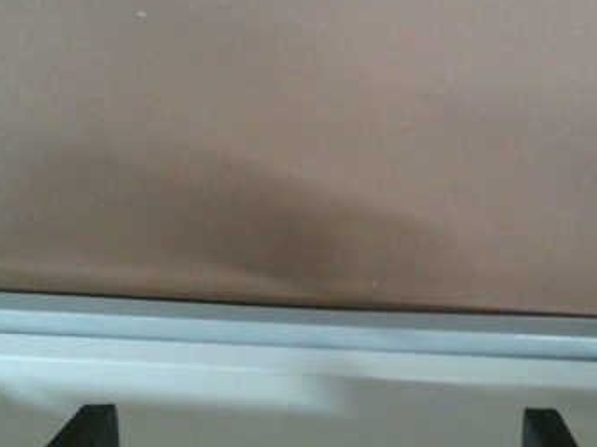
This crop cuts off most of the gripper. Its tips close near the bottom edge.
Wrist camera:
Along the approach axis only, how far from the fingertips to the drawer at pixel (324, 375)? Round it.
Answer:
4 cm
